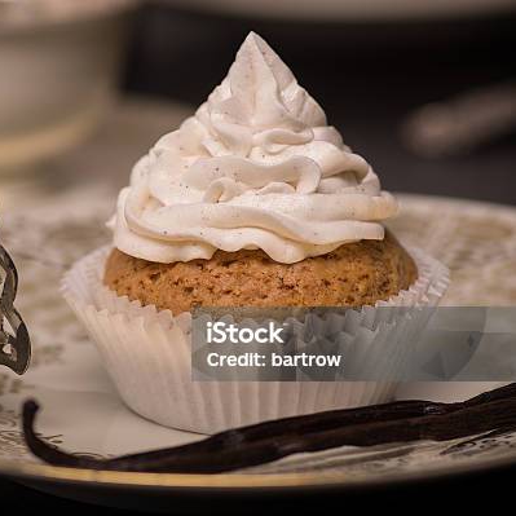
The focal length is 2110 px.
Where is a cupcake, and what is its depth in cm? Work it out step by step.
Pixel: (250, 251)
Endpoints: (129, 406), (339, 135)
Size in the image = √((339 − 129)² + (406 − 135)²) = 343 px
Physical size ≈ 6.3 cm
Depth = focal length × physical size ÷ size in the image = 2110 × 6.3 ÷ 343 = 38.8 cm
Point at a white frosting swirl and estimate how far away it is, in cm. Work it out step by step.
Pixel: (251, 175)
Endpoints: (119, 198), (360, 157)
Size in the image = √((360 − 119)² + (198 − 157)²) = 244 px
Physical size ≈ 4.5 cm
Depth = focal length × physical size ÷ size in the image = 2110 × 4.5 ÷ 244 = 38.9 cm
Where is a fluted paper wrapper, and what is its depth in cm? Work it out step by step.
Pixel: (238, 404)
Endpoints: (101, 354), (406, 349)
Size in the image = √((406 − 101)² + (354 − 349)²) = 305 px
Physical size ≈ 5.6 cm
Depth = focal length × physical size ÷ size in the image = 2110 × 5.6 ÷ 305 = 38.7 cm
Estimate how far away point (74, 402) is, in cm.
39.9
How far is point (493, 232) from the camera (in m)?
0.467
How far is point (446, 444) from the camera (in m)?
0.361
